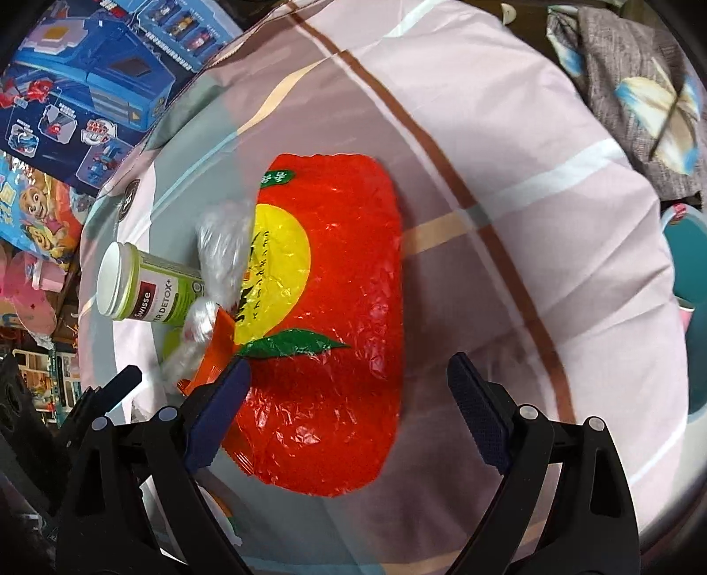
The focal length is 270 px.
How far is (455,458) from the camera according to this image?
0.116m

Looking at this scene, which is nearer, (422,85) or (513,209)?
(513,209)

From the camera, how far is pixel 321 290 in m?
0.115

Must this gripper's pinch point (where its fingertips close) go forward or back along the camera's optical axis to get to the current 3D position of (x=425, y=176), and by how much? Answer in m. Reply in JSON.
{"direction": "forward", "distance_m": 0.025}

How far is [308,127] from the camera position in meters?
0.200

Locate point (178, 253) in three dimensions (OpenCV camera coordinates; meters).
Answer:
(-0.169, -0.031, 0.230)

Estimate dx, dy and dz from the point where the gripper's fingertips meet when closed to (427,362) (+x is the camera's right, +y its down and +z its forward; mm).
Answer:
(39, 4, 4)

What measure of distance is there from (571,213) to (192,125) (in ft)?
1.352

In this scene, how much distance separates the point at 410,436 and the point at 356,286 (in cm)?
8.7

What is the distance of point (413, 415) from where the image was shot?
0.426 feet

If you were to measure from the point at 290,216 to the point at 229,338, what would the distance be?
70 mm

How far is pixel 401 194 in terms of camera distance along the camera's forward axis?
0.517 ft

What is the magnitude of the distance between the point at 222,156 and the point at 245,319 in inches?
8.28

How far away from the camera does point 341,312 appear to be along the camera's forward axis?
11.3 cm

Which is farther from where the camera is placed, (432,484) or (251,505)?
(251,505)

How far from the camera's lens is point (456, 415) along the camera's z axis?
0.398 feet

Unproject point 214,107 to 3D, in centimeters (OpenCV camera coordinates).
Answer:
(-17.2, -22.5, 26.1)

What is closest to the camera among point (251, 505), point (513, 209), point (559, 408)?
point (559, 408)

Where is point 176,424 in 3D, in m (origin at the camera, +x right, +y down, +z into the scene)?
(-0.053, 0.043, 0.062)

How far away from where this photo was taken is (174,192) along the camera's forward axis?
262 mm

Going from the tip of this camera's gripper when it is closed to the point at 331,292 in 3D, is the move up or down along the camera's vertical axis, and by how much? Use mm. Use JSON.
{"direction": "up", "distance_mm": 33}

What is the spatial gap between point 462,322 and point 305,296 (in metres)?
0.080

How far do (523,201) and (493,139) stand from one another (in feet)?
0.154

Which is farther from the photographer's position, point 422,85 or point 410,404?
point 422,85

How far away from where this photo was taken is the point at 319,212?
0.126 metres

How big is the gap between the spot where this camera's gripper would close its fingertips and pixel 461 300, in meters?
0.064

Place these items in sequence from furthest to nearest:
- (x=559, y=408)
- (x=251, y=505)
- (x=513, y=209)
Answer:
1. (x=251, y=505)
2. (x=513, y=209)
3. (x=559, y=408)
